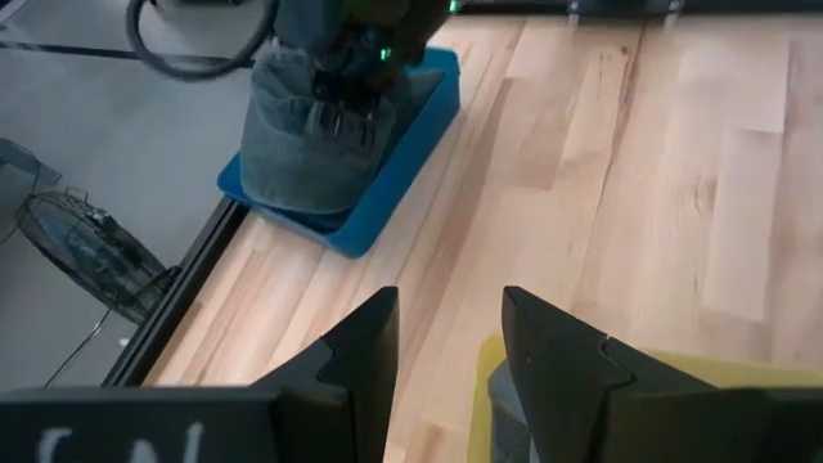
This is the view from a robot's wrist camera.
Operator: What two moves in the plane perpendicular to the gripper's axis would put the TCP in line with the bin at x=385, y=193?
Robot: Left: 2 in; down: 2 in
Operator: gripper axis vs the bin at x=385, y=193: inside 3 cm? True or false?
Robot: False
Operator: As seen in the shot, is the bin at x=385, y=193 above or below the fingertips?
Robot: Above
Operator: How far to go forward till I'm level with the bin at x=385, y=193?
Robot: 12 in
